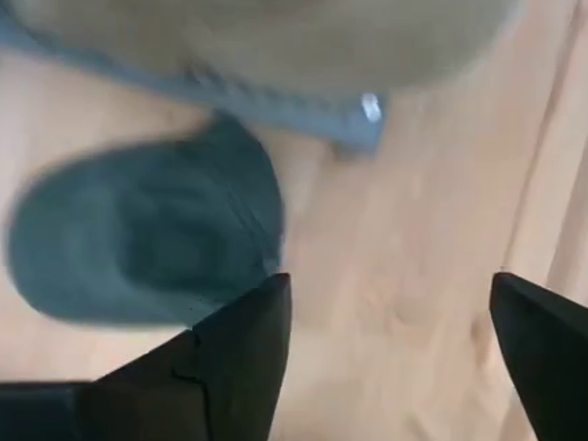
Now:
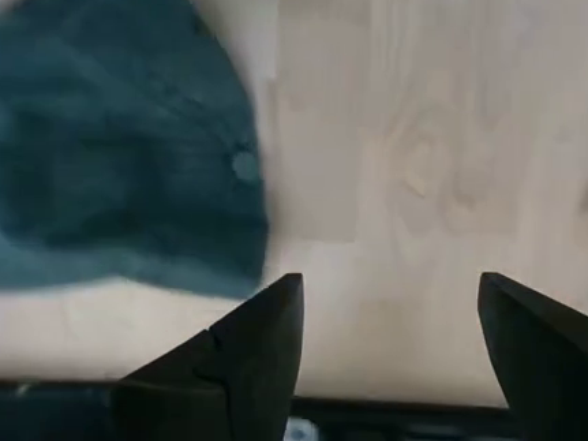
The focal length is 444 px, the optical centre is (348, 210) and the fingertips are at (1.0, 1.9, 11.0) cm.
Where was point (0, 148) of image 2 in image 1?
[138, 222]
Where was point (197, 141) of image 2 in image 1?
[245, 244]
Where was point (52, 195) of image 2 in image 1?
[155, 258]
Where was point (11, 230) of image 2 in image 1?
[129, 273]
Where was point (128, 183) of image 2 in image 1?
[199, 262]
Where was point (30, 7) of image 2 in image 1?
[184, 150]
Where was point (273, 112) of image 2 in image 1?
[295, 236]
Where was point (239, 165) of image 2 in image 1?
[266, 264]
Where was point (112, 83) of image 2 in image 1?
[213, 199]
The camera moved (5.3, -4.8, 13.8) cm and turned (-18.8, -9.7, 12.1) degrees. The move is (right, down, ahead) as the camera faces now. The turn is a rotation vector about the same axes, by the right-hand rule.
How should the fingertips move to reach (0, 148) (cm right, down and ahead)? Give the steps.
In image 1: (138, 222)
Lens distortion: small
Without the rotation = (138, 222) rotated by (18.8, 9.7, -12.1) degrees = (211, 113)
Parallax in x = 211 - 0 = 211 px
Pixels from centre = 211 - 348 = -137 px
Depth = (focal length * move right - pixels from centre * move ahead) / parallax = (444 * 5.3 - (-137) * 13.8) / 211 = (2353.2 - (-1890.6)) / 211 = 4243.8 / 211 = 20.1 cm
Right of the camera ≈ -16.0 cm
Down from the camera ≈ -2.9 cm
Offset = (right, down, depth) - fingertips = (-16.0, -2.9, 20.1) - (1.0, 1.9, 11.0) = (-17.0, -4.8, 9.1) cm
If I closed now, would that point be between the fingertips? no
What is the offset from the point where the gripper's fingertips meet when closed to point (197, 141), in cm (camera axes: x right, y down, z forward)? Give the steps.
In image 1: (245, 244)
Lens distortion: small
Without the rotation = (245, 244) rotated by (18.8, 9.7, -12.1) degrees = (314, 111)
Parallax in x = 314 - 197 = 117 px
Pixels from centre = 314 - 348 = -34 px
Depth = (focal length * move right - pixels from centre * move ahead) / parallax = (444 * 5.3 - (-34) * 13.8) / 117 = (2353.2 - (-469.2)) / 117 = 2822.4 / 117 = 24.1 cm
Right of the camera = (x - centre x) * depth / focal length = (197 - 348) * 24.1 / 444 = -8.2 cm
Down from the camera = (y - centre y) * depth / focal length = (141 - 210) * 24.1 / 444 = -3.7 cm
Offset = (right, down, depth) - fingertips = (-8.2, -3.7, 24.1) - (1.0, 1.9, 11.0) = (-9.2, -5.6, 13.1) cm
If I closed now, would that point be between the fingertips? no
